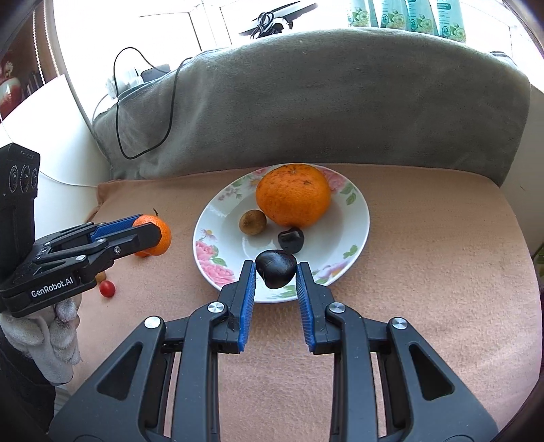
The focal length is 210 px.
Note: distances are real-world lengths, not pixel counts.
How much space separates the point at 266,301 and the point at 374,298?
0.298 ft

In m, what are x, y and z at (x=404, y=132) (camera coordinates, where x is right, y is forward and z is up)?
(0.156, 0.198, 0.098)

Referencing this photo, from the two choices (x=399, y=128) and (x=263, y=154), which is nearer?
(x=399, y=128)

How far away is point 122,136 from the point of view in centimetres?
30.9

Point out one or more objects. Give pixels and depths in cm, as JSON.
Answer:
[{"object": "brown longan", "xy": [252, 222], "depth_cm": 21.6}, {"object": "dark chestnut-like fruit", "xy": [276, 269], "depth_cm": 11.4}]

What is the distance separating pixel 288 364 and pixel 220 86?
0.285m

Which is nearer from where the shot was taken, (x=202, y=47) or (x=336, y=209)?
(x=336, y=209)

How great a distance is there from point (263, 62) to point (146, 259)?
0.948 feet

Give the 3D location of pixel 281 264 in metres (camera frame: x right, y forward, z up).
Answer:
(0.005, 0.115, -0.028)

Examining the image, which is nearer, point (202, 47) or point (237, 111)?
point (237, 111)

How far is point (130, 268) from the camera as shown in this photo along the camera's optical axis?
245 millimetres

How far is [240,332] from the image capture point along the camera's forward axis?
0.229ft

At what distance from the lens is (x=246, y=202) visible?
0.256m

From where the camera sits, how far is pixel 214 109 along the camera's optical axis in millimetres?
230

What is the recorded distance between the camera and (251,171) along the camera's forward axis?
0.977 feet

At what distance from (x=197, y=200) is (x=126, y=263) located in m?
0.152

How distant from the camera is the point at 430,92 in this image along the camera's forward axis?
14.9 cm

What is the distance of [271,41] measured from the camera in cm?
16.8
